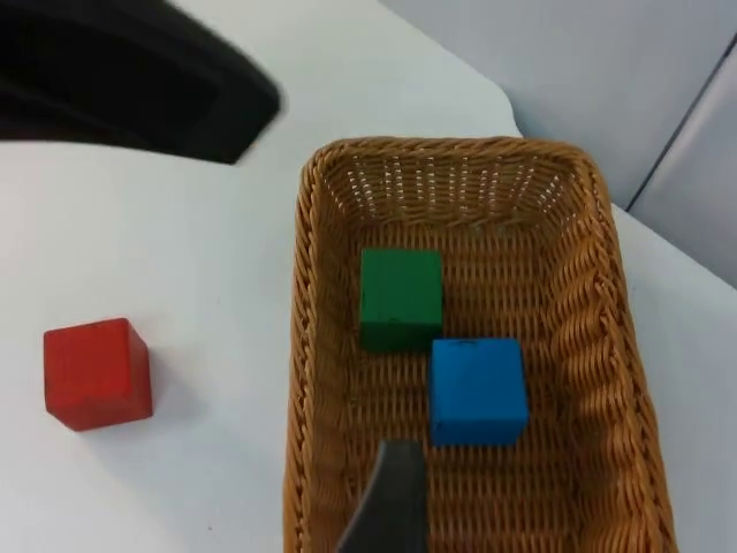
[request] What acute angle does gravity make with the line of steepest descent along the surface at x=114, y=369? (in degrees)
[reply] 87 degrees.
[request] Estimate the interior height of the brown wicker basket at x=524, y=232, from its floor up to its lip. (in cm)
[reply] 5.6 centimetres.
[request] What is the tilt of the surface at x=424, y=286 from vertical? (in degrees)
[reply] 89 degrees.
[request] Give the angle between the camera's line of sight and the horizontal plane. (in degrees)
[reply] 62 degrees.
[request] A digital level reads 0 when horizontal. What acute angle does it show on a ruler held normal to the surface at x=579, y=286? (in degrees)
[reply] 17 degrees.
